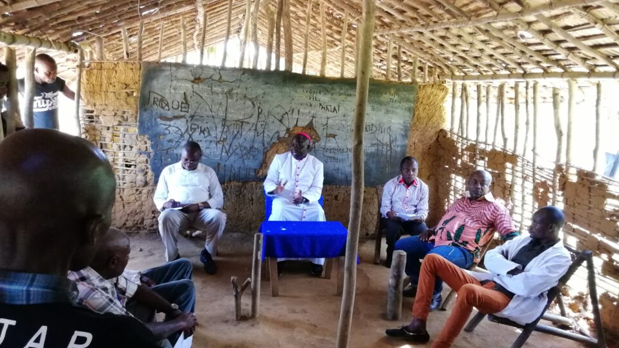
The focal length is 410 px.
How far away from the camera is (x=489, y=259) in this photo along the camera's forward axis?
3705mm

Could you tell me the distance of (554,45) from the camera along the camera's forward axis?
13.8 ft

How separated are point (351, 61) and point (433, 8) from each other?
3.36m

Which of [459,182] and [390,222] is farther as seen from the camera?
[459,182]

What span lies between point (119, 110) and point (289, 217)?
283 centimetres

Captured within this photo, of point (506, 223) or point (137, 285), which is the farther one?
point (506, 223)

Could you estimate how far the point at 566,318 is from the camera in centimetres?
391

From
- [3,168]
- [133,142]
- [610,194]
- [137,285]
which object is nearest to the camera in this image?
[3,168]

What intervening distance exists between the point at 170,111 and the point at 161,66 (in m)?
0.63

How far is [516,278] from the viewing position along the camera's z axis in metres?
3.30

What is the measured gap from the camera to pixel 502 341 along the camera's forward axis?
376cm

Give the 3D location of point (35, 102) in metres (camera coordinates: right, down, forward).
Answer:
(-3.23, -0.85, 4.92)

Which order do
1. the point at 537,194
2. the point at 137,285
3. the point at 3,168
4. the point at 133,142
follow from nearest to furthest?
the point at 3,168, the point at 137,285, the point at 537,194, the point at 133,142

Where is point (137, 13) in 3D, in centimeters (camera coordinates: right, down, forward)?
(-226, -212, 547)

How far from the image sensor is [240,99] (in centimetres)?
612

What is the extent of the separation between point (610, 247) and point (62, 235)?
4513 millimetres

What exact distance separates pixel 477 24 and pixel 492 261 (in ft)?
8.64

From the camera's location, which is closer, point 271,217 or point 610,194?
point 610,194

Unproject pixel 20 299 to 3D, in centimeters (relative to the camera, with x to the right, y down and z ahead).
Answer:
(-67, 29, 97)

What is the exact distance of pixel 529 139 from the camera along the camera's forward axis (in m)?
5.35

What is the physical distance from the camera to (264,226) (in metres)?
4.51

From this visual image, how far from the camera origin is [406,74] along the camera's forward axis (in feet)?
22.5

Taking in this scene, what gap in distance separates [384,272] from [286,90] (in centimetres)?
298
